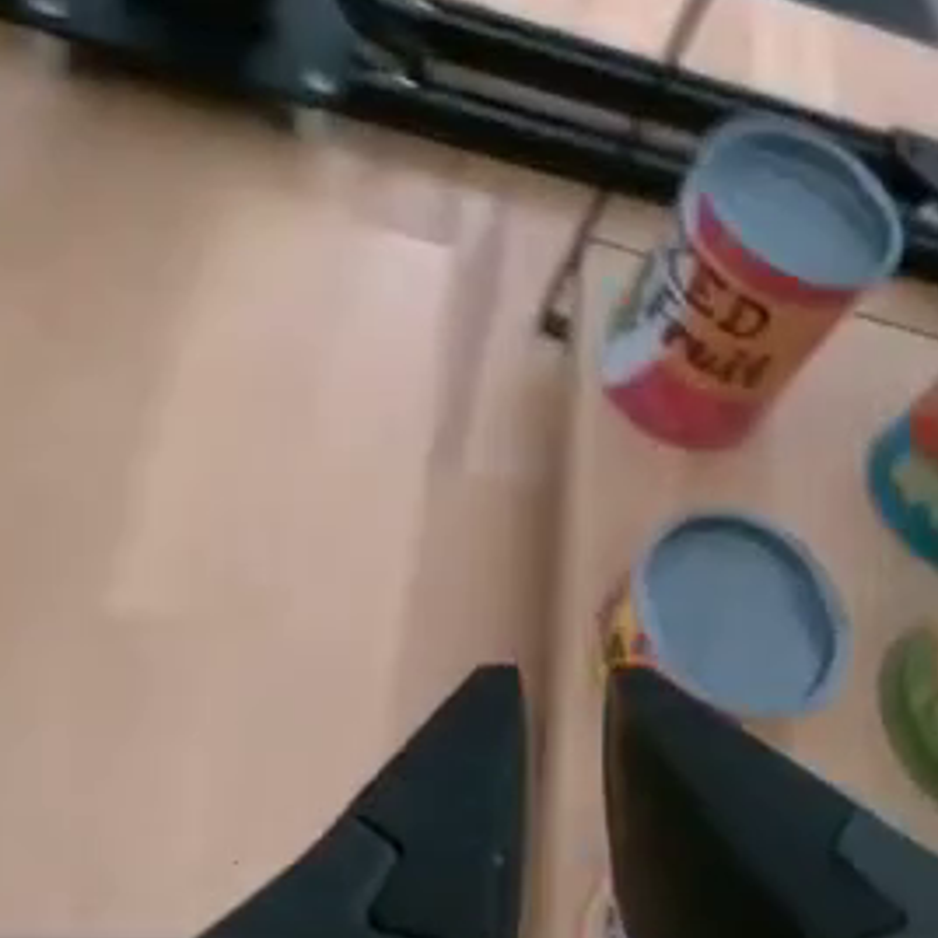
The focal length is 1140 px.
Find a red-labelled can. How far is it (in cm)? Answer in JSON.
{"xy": [747, 281], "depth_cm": 32.0}
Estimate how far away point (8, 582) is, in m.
0.344
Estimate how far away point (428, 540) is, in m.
0.390
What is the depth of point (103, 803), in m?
0.321
